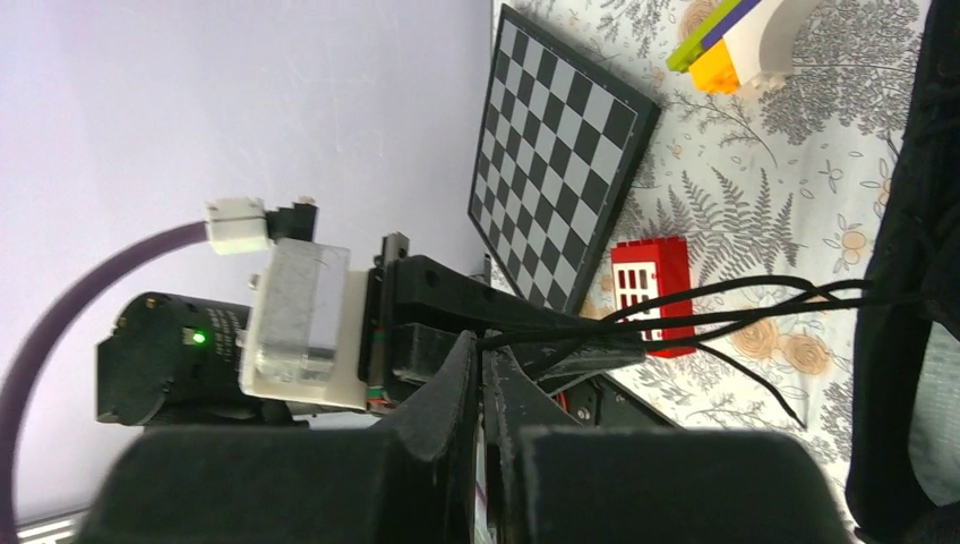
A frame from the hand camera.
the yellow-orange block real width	2.7 centimetres
